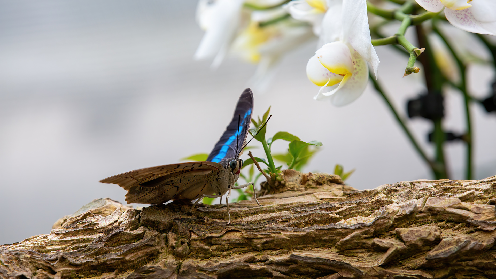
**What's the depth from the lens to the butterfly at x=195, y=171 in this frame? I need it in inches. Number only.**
5.8

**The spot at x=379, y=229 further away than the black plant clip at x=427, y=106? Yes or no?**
no

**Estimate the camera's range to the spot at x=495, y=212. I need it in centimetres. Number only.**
12.9

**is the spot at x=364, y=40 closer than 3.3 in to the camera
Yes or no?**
no

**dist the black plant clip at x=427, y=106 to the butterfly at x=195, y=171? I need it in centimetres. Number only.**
14.4

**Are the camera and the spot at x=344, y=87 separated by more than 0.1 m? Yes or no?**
yes

